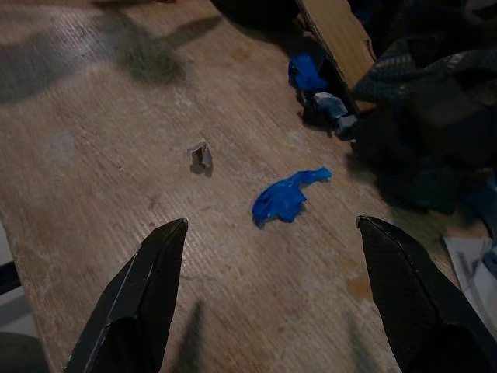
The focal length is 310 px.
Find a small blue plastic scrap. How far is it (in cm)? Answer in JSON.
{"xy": [282, 200], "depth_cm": 17.5}
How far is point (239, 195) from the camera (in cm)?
18.1
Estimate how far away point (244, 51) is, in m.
0.26
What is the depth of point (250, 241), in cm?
16.5
